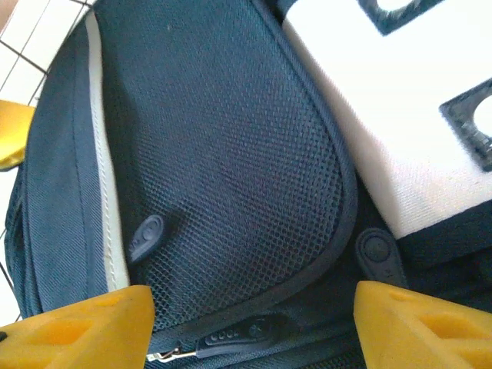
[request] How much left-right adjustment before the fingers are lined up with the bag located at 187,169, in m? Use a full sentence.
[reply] Seen from the wrist camera, the bag located at 187,169 is offset from the fingertips by 0.026 m to the left.
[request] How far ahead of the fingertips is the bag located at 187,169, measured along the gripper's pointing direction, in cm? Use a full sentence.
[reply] The fingertips would draw level with the bag located at 187,169 after a forward move of 4.7 cm.
